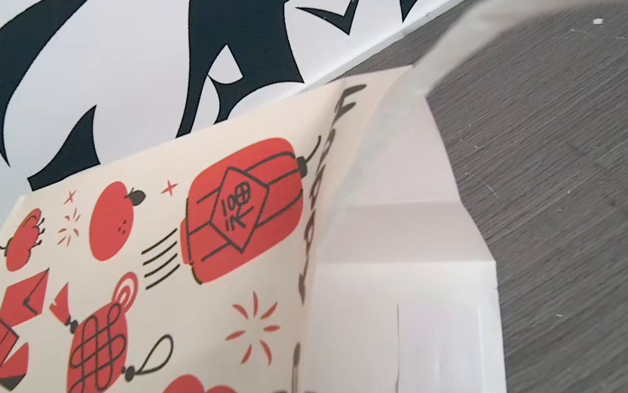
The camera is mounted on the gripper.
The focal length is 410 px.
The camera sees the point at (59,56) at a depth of 0.326 m.
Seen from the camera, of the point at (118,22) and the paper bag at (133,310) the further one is the point at (118,22).
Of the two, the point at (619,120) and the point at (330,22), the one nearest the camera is the point at (619,120).
